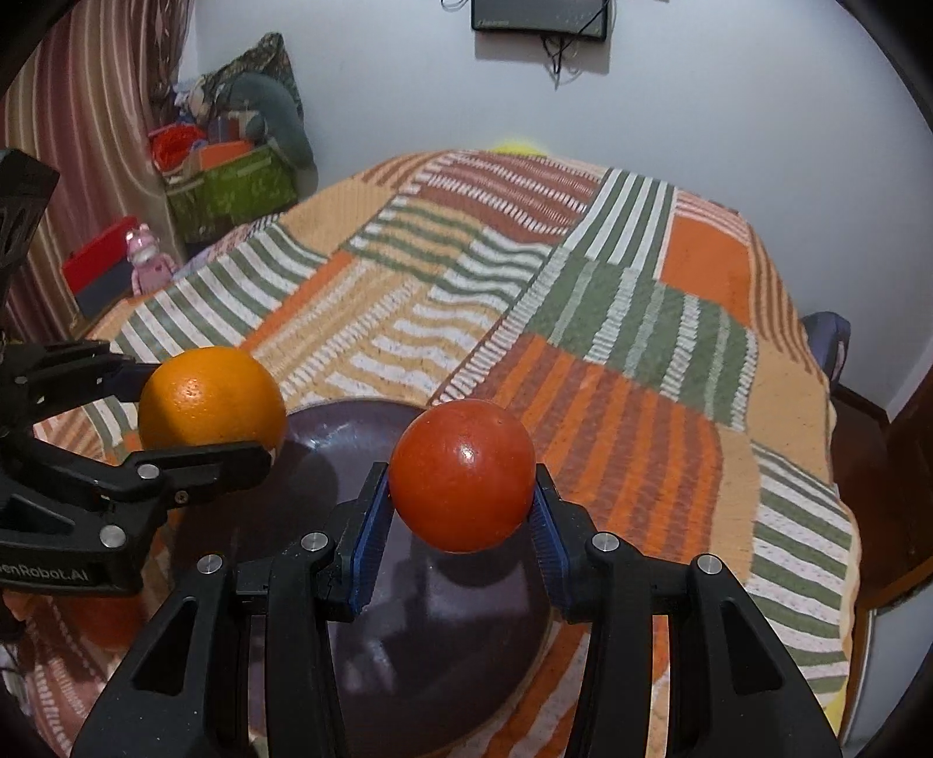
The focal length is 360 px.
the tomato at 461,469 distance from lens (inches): 3.6
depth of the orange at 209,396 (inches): 4.2
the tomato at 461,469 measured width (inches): 1.7
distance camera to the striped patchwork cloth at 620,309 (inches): 11.1
